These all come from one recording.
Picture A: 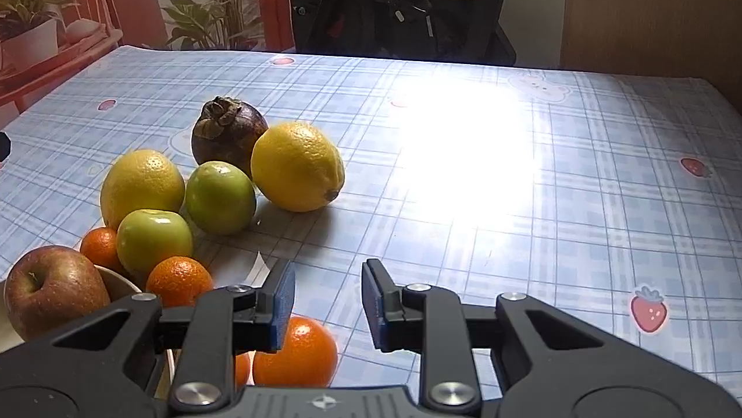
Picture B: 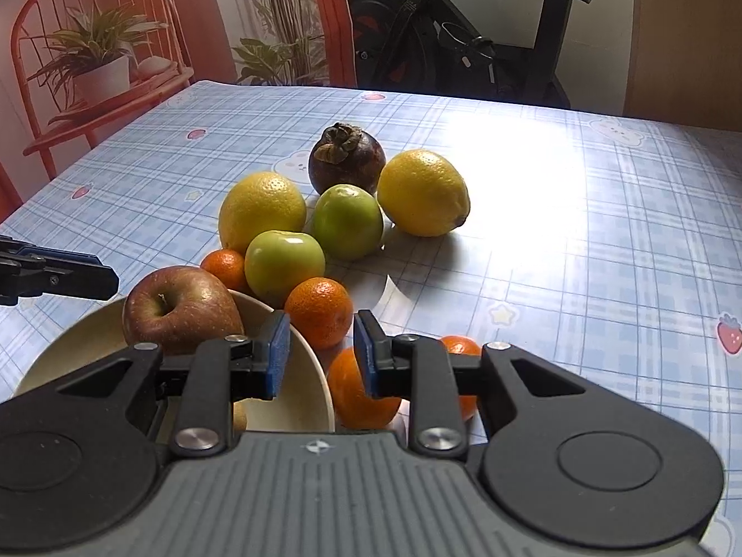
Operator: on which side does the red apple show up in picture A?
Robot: Left
